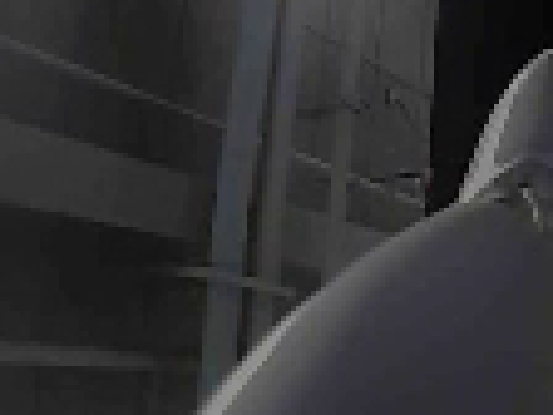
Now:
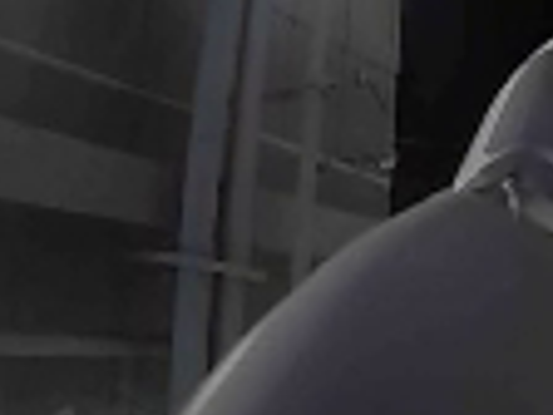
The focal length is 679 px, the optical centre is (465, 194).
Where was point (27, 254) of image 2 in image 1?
[57, 264]
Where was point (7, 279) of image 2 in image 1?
[36, 289]
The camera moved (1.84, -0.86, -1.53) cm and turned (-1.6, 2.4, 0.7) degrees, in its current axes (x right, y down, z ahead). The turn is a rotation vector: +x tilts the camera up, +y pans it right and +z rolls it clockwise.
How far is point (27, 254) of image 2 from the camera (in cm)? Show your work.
In image 1: (57, 264)
Lens distortion: too large to triangulate
Depth by eye ≈ 197.1 cm
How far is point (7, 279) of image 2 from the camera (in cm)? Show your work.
In image 1: (36, 289)
Lens distortion: too large to triangulate
Depth by eye ≈ 191.4 cm
